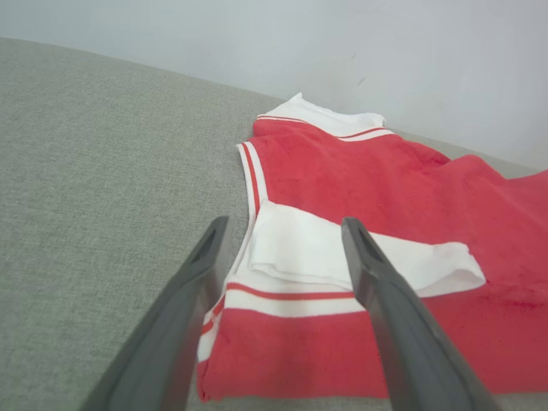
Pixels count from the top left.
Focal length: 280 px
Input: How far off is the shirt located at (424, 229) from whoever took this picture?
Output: Its depth is about 22.0 cm.
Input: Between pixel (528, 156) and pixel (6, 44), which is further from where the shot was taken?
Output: Pixel (528, 156), by depth.
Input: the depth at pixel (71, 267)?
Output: It's 13.7 cm away.
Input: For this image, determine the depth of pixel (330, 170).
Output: Looks like 23.4 cm.
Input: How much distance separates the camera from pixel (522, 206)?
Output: Roughly 28.2 cm.
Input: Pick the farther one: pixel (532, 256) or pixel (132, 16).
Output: Probably pixel (132, 16).
